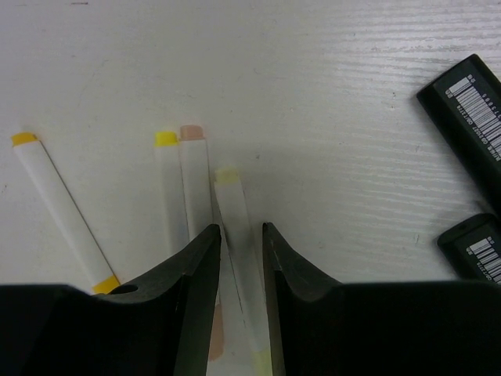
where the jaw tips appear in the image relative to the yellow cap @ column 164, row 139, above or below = below
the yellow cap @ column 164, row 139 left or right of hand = left
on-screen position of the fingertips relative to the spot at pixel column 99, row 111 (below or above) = below
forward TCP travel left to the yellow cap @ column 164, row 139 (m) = 0.034
